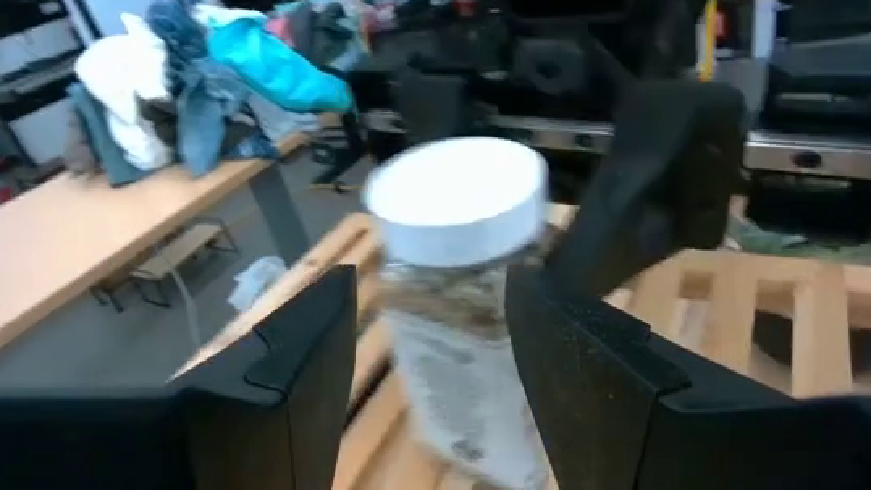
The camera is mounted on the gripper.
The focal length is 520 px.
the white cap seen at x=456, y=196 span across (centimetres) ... 5
